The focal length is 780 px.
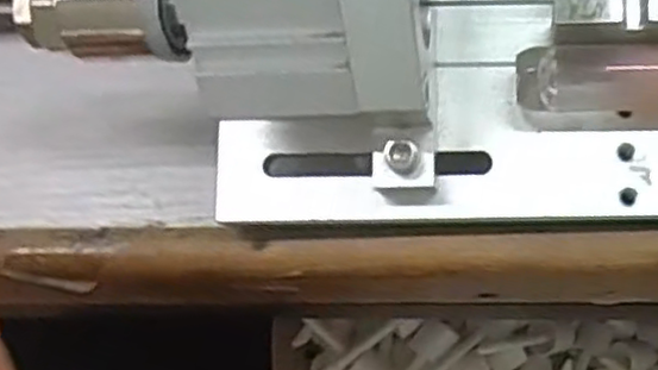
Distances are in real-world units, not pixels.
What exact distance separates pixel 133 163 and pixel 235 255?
6.1 centimetres

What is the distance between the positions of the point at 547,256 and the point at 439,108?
0.207 ft

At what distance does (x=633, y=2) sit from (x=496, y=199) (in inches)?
3.09

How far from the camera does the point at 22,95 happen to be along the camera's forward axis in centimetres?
34.6

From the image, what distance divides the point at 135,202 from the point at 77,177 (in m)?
0.026

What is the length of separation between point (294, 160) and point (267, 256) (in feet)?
0.121

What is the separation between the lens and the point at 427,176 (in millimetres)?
256

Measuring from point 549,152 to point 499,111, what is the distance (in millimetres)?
23

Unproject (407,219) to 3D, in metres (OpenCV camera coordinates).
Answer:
(0.027, 0.012, 0.268)

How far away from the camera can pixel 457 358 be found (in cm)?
41.8

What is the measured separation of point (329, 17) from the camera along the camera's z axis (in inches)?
8.81

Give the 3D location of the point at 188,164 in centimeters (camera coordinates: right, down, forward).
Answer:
(-5.0, -0.8, 31.7)

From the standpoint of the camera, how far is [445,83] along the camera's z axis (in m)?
0.270

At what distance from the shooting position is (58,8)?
0.253 metres

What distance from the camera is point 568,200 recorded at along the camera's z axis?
0.254 m

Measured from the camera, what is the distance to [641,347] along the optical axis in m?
0.436

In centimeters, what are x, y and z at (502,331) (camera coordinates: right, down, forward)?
(9.6, 8.1, 42.5)

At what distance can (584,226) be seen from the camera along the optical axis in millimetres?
255
